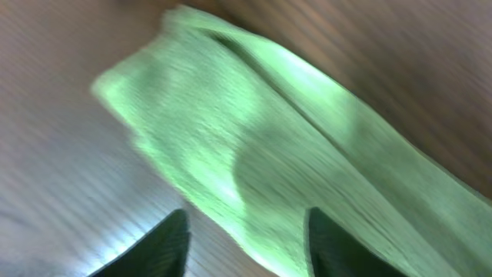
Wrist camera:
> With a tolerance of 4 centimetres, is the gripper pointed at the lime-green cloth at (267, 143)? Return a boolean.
true
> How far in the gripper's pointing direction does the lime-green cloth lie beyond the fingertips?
~8.8 centimetres
